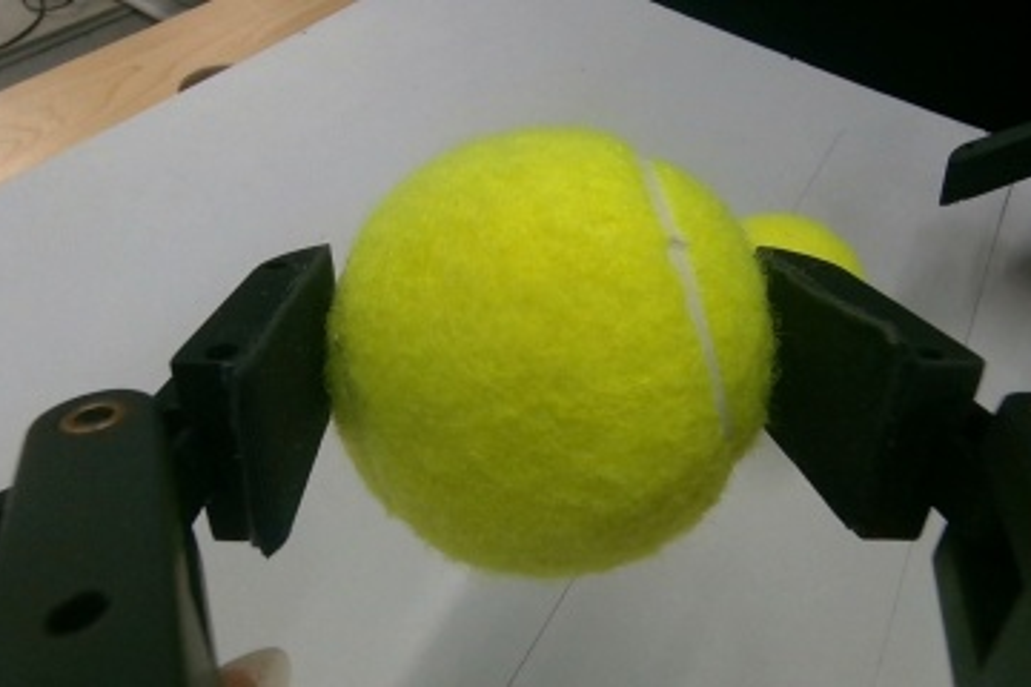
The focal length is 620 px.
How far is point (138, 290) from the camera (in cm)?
24.8
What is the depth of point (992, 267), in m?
0.310
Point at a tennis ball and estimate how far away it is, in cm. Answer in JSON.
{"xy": [554, 347], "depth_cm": 6.0}
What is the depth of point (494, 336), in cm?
6.1
